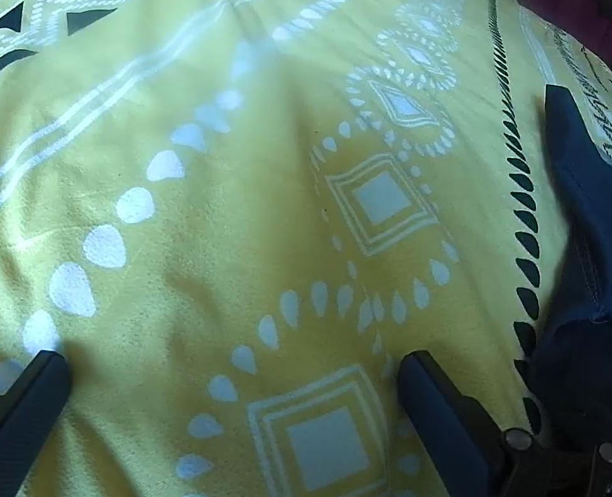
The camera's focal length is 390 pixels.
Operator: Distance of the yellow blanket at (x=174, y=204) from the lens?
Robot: 12.4 cm.
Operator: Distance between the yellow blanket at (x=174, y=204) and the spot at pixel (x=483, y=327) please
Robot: 12.3 cm.
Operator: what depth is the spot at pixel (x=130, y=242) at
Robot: 11.2 cm.
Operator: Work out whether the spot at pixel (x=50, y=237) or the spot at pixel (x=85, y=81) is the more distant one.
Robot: The spot at pixel (x=85, y=81).
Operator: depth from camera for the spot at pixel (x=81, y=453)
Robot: 7.5 cm.
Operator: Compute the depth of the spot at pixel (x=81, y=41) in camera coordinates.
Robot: 17.0 cm.
